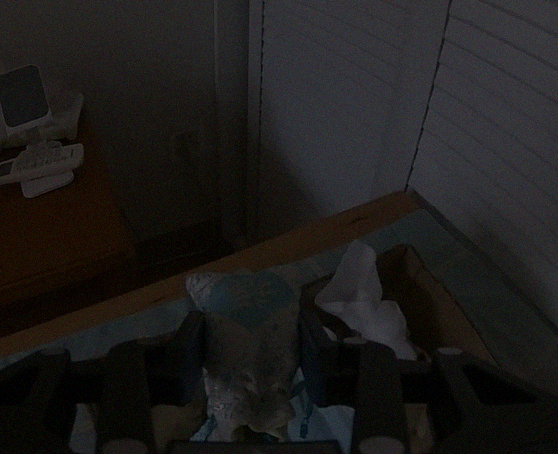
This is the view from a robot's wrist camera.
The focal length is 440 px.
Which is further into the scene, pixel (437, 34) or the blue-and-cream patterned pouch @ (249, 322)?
pixel (437, 34)

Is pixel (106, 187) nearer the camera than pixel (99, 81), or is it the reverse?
pixel (106, 187)

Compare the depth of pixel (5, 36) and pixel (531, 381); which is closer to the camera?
pixel (531, 381)

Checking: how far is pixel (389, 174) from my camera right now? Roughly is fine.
20 inches

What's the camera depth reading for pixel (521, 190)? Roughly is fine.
14 inches

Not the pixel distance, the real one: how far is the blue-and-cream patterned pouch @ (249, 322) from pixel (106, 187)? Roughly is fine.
18 inches

